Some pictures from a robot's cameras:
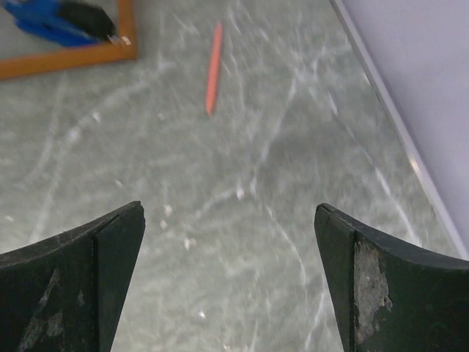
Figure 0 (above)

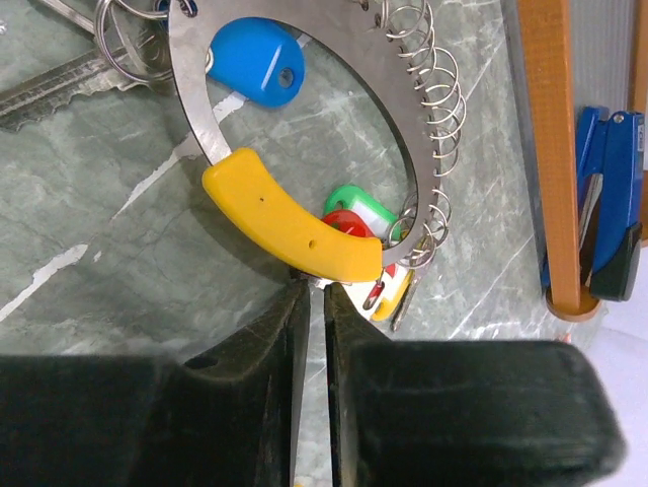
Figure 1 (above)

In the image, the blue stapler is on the right.
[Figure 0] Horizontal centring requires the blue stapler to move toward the right.
